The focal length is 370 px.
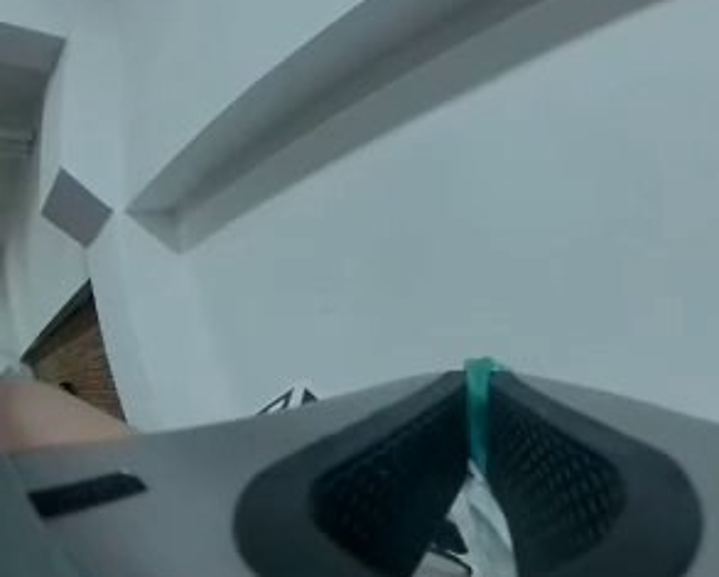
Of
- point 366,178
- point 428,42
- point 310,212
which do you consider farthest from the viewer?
point 310,212

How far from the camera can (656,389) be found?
0.466 meters

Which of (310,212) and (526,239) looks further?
(310,212)

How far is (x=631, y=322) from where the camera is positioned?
0.471 m

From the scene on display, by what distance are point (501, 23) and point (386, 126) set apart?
0.293 meters

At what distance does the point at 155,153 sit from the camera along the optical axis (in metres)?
0.935

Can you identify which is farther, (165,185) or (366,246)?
(165,185)

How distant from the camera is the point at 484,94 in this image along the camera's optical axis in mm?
539

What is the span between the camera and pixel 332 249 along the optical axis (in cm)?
80.6

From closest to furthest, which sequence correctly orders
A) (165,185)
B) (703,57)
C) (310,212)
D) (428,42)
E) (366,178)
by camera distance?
1. (703,57)
2. (428,42)
3. (366,178)
4. (310,212)
5. (165,185)

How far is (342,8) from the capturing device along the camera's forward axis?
504 millimetres

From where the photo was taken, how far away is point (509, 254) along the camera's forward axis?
1.874ft

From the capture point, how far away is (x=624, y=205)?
44.1 centimetres

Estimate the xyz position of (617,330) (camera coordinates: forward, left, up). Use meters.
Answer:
(0.487, -0.381, -0.084)

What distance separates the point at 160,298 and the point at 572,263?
1.131m

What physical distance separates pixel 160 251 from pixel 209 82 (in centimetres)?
61.1

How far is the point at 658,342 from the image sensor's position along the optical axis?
451 mm

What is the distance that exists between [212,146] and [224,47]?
9.23 inches

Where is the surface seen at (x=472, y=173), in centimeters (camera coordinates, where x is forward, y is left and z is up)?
(58.2, -18.5, 19.1)

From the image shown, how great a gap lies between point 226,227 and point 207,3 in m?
0.574

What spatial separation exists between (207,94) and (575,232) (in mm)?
800

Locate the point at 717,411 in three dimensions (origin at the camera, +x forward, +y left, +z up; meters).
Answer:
(0.413, -0.520, -0.234)

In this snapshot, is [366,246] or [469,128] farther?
[366,246]
